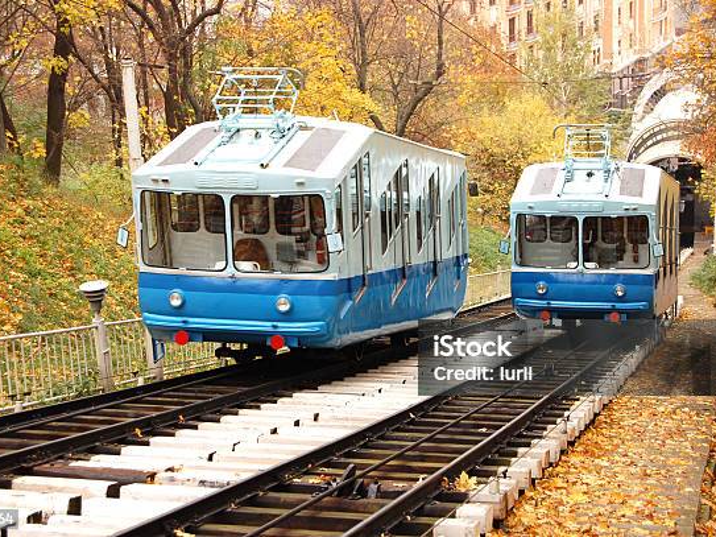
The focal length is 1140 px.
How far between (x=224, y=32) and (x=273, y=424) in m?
18.3

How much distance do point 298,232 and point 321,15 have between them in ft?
55.9

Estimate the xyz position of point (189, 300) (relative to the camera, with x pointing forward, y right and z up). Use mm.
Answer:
(14867, -2199, -412)

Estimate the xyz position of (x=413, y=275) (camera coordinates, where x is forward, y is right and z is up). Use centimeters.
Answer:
(1842, 89, -11)

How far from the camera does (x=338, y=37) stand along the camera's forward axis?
3915 cm

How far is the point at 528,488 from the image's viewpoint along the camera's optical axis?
34.4ft

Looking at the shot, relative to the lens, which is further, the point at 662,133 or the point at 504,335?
the point at 662,133

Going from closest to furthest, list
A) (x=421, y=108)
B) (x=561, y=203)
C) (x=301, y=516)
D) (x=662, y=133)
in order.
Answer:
(x=301, y=516) < (x=561, y=203) < (x=421, y=108) < (x=662, y=133)

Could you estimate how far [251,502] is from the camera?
8905mm

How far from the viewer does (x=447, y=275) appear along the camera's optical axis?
840 inches

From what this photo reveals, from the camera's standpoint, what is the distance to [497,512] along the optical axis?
9302mm

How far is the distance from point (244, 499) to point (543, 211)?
1379 cm

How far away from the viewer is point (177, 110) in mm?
28905

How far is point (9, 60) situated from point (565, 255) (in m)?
16.5

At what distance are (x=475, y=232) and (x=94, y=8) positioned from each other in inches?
1203

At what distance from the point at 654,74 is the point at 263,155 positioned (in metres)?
59.2

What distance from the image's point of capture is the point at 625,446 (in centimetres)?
1325

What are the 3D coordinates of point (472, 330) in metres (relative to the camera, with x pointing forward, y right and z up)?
(23.86, 2.39, -1.29)

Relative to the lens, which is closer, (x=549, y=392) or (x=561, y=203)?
(x=549, y=392)

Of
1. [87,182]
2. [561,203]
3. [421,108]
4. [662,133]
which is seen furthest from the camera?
[662,133]

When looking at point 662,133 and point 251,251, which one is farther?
point 662,133

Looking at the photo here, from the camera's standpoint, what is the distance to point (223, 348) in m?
16.5

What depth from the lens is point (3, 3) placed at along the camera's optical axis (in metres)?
34.2
